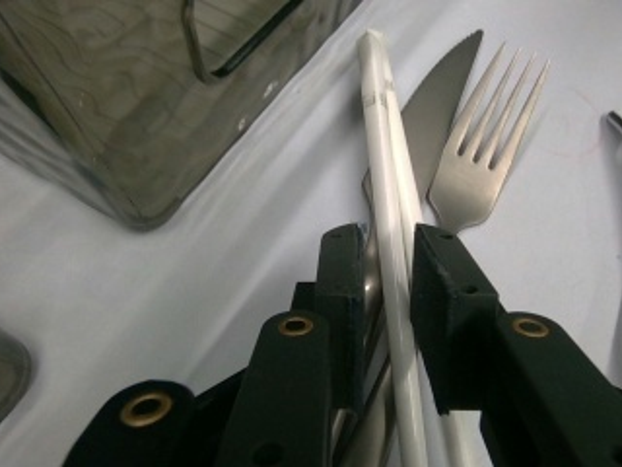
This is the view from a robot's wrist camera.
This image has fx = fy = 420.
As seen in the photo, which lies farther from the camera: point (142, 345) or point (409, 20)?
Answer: point (409, 20)
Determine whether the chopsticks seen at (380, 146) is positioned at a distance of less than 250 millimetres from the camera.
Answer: Yes.
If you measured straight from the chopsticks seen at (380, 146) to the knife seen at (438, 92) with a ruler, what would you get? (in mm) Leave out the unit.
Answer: 42
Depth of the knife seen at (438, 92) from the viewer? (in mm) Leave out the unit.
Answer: 156
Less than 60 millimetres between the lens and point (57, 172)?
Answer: No.
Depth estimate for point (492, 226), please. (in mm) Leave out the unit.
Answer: 135
